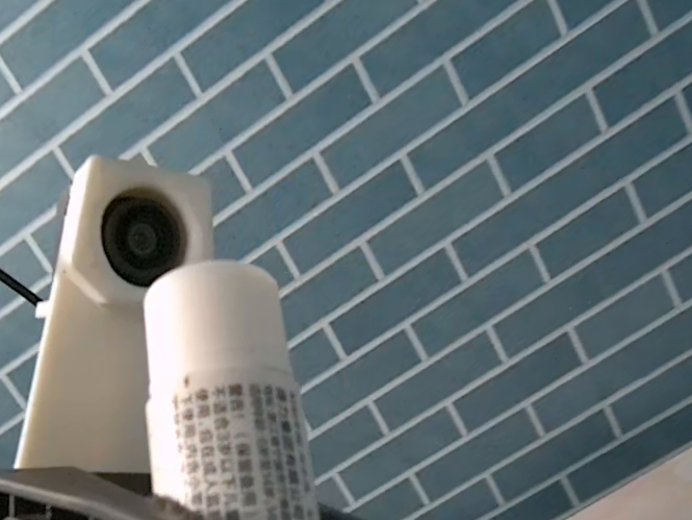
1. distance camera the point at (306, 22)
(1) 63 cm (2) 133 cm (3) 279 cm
1
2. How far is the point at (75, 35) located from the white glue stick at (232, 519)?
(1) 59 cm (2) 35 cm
1
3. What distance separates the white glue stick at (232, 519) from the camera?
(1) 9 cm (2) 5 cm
1
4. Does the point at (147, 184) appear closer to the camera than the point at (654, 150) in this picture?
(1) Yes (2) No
1
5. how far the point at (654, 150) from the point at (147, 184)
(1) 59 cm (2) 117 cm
1
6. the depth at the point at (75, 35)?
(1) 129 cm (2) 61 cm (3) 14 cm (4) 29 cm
2
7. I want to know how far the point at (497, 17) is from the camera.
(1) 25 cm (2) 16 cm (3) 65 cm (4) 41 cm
3
